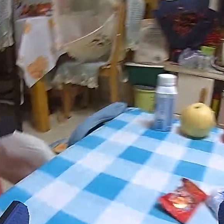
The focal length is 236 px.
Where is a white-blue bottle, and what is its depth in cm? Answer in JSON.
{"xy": [165, 107], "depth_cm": 54.3}
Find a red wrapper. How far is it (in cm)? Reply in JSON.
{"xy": [181, 196], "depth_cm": 32.8}
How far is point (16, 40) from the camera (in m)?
1.23
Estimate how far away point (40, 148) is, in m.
0.47
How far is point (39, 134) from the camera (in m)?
1.55
